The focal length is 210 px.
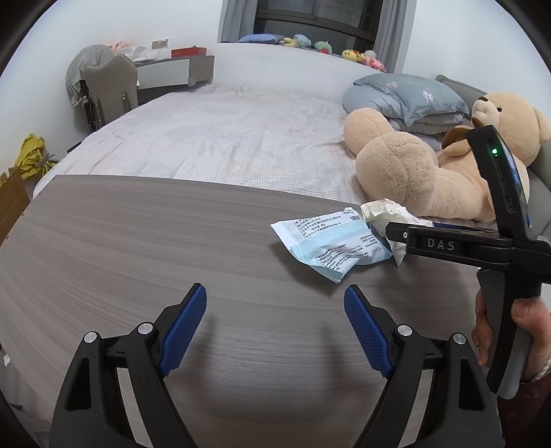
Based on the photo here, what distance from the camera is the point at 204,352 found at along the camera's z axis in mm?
124

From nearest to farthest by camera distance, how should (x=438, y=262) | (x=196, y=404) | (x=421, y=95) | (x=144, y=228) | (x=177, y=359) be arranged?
(x=177, y=359)
(x=196, y=404)
(x=144, y=228)
(x=438, y=262)
(x=421, y=95)

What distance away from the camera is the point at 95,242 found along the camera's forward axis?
0.542 ft

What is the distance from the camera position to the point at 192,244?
187 mm

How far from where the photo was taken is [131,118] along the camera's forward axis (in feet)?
2.279

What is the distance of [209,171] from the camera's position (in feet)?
1.465

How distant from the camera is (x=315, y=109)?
3.451 feet

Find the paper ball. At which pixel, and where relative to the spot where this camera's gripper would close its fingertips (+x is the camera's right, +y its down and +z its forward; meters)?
[385, 214], offset (0.121, -0.053, 0.080)

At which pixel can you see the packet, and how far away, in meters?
(330,245), 0.168 meters

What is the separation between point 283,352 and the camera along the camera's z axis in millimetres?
133

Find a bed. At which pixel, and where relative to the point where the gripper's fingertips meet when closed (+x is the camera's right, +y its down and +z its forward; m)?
(224,138), offset (-0.156, -0.314, 0.452)

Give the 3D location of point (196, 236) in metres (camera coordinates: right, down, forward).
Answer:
(-0.077, 0.006, 0.194)

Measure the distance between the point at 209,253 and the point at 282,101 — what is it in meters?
1.204

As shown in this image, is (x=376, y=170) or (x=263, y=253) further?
(x=376, y=170)

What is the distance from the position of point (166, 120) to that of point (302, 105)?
0.773 metres

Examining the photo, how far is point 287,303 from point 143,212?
183mm

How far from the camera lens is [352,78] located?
123.6 centimetres

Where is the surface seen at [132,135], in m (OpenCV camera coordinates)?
(-0.502, -0.332, 0.560)

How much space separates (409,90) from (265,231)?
1.116 metres

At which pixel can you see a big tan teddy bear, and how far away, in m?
(413, 179), 0.324 m

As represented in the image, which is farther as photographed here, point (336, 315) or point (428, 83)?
point (428, 83)
